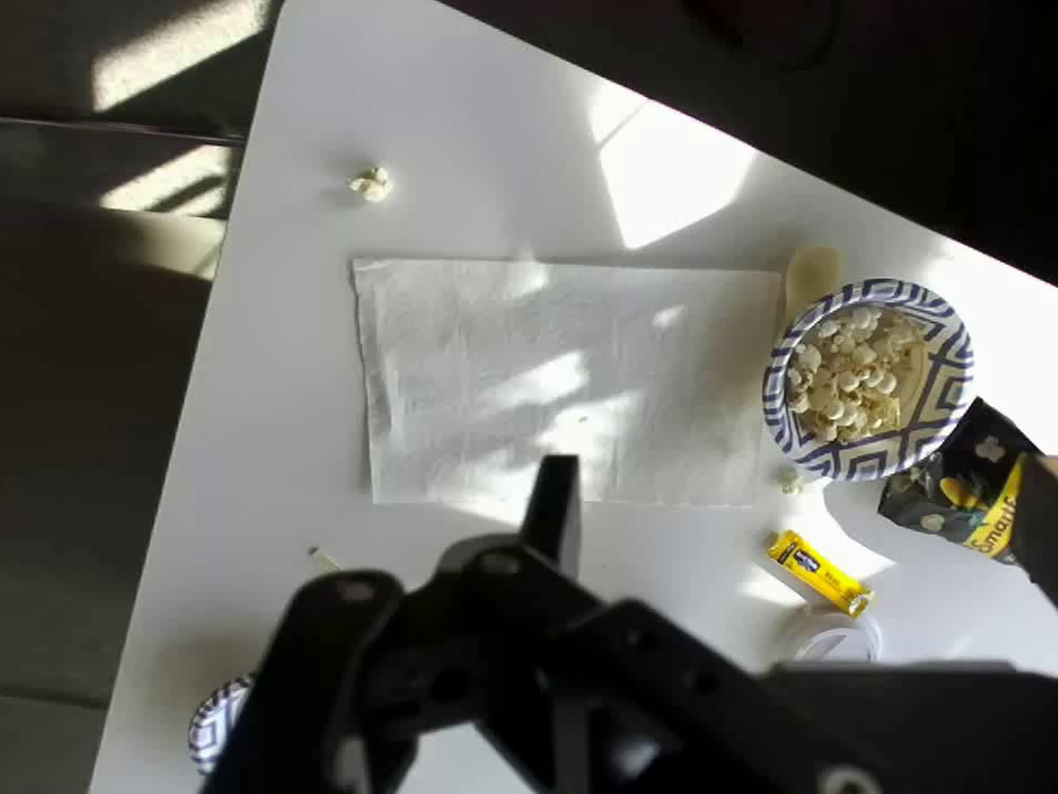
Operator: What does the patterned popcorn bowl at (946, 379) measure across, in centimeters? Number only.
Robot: 15.1
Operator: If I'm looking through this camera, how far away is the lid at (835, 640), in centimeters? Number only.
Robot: 68.7
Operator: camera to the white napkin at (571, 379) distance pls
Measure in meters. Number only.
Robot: 0.569
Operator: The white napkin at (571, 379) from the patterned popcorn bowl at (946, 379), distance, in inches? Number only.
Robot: 10.5
